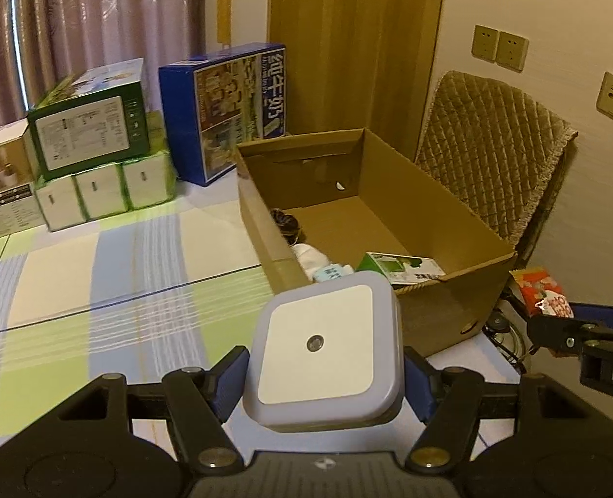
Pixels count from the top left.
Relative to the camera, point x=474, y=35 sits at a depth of 77.3 cm.
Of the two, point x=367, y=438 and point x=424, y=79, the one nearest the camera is point x=367, y=438.
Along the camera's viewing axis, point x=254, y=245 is 52.0 cm out.
